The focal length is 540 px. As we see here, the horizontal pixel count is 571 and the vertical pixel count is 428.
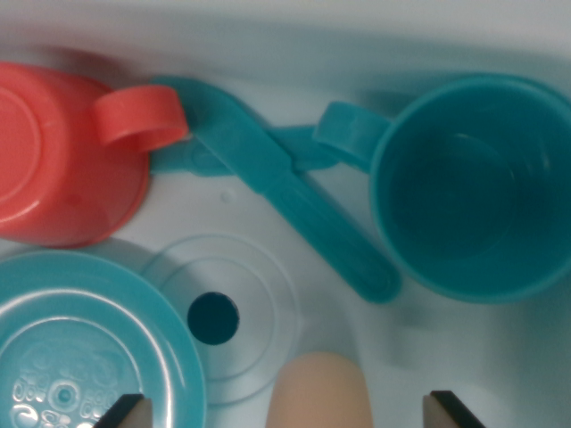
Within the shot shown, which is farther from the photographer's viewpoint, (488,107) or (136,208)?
(136,208)

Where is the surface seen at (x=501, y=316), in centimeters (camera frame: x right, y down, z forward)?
(6.8, 3.1, 17.7)

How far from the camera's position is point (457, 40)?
125 mm

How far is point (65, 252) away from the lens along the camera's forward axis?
0.582 feet

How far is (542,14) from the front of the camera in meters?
0.121

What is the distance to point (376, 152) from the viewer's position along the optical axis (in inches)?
5.49

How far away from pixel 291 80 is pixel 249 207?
4.4cm

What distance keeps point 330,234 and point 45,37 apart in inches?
4.15

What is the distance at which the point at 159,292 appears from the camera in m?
0.177

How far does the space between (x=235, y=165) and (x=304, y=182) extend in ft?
0.078

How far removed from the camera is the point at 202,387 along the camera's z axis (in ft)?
0.580

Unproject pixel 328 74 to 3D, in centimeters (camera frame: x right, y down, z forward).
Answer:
(1.1, -4.2, 15.7)

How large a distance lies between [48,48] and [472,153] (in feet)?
0.451

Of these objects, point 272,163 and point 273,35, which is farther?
point 272,163

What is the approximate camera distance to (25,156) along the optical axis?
14.2 cm

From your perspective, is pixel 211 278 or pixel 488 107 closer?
pixel 488 107

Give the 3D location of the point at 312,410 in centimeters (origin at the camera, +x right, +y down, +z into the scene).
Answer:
(0.6, 4.9, 14.0)

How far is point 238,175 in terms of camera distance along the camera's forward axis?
0.589ft

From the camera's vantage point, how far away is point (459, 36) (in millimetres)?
125

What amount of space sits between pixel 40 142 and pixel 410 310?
0.123m

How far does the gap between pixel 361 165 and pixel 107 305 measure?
0.094m
